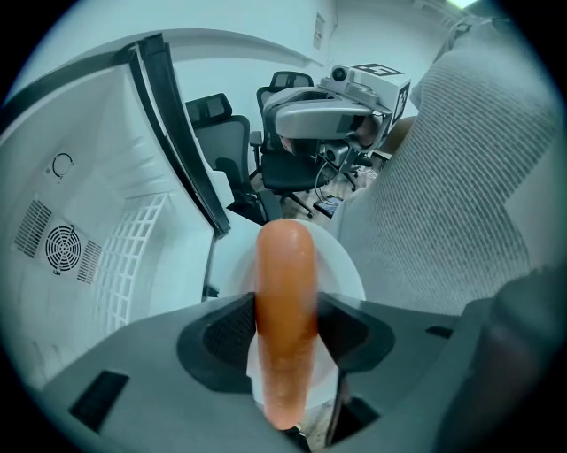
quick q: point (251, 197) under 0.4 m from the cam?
no
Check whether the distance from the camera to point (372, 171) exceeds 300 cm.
no
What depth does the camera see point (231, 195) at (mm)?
I'd say 379 mm.
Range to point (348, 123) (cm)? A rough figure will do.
Somewhere near 9 cm.
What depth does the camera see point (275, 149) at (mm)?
Point (275, 149) sits about 1108 mm away.
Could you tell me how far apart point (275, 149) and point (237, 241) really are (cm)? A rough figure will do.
About 102 cm, straight-line.
